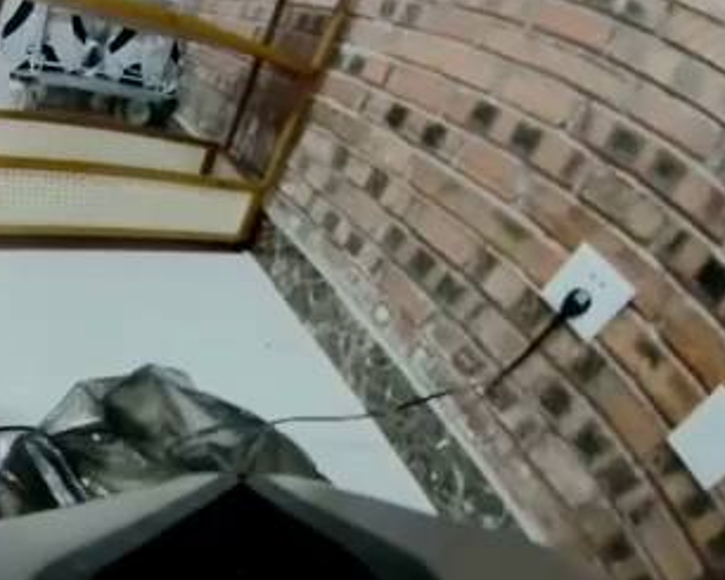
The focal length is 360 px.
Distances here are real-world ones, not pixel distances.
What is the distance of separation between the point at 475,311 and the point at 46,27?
1.504m

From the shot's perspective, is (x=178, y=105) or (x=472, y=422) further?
(x=178, y=105)

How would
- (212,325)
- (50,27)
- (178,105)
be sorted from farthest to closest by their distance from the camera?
(178,105) → (50,27) → (212,325)

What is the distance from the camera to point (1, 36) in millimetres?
645

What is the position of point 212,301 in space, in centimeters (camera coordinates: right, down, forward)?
(-29.3, 2.2, 66.1)

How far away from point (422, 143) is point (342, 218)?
0.702 ft

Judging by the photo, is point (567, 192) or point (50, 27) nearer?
point (567, 192)

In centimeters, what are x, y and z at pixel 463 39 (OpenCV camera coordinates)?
(18.7, -40.3, 54.4)

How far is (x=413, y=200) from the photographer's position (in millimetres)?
624

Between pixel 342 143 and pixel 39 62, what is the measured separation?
1124mm

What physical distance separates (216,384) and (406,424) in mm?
331

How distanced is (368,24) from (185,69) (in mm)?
933

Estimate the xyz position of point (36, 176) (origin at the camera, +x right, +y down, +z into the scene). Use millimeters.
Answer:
(-516, -202, 411)

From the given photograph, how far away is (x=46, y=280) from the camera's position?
450 millimetres

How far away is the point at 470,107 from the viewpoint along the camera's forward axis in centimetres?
55.2

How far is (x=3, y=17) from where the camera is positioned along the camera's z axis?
2.099ft

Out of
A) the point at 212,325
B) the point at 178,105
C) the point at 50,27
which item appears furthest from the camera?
the point at 178,105

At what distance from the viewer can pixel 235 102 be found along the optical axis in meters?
0.951

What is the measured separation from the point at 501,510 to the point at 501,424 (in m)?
0.131

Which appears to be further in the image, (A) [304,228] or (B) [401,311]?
(A) [304,228]

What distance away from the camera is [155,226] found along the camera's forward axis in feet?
2.087

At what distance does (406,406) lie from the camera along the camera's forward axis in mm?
616

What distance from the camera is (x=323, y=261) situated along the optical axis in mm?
754
